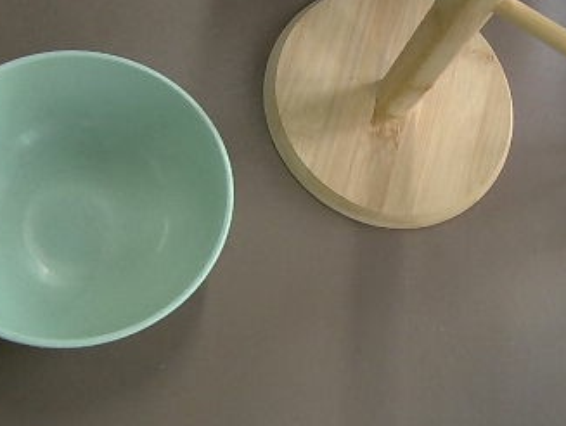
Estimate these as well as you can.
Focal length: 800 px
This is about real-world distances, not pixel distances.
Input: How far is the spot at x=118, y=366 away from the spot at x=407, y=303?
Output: Approx. 15.0 cm.
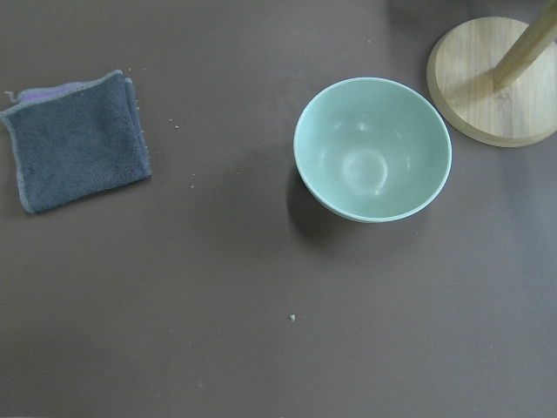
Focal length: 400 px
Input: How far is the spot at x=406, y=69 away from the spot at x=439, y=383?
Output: Approx. 30.9 cm.
